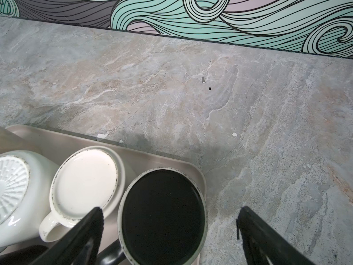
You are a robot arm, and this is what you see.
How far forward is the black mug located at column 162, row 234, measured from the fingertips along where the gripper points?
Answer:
13 mm
